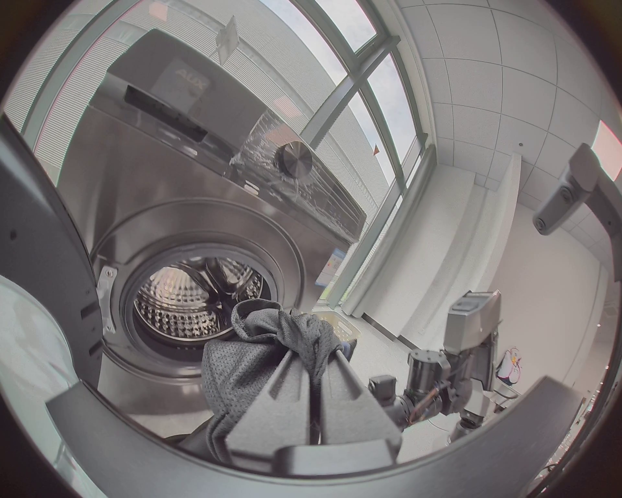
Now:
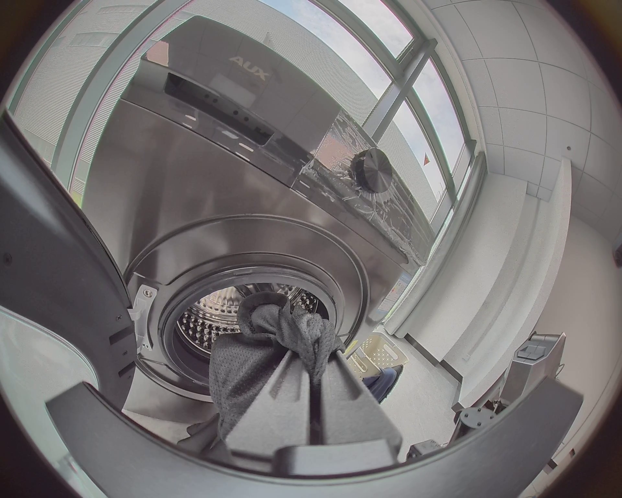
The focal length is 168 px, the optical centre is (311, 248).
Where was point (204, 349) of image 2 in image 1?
[163, 332]
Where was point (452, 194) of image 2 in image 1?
[401, 182]
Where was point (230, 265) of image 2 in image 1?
[178, 242]
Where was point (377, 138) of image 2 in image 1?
[327, 127]
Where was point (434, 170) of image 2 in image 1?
[384, 159]
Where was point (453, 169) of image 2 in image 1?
[403, 159]
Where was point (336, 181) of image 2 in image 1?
[260, 169]
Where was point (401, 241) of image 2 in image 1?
[329, 220]
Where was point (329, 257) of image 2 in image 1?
[262, 233]
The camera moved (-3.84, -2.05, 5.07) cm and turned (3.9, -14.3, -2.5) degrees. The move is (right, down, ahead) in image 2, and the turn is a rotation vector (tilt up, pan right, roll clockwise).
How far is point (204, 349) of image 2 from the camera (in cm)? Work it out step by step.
In image 1: (163, 332)
Lens distortion: too large to triangulate
Depth by eye ≈ 30.4 cm
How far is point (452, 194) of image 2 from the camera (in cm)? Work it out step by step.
In image 1: (401, 182)
Lens distortion: too large to triangulate
Depth by eye ≈ 173.4 cm
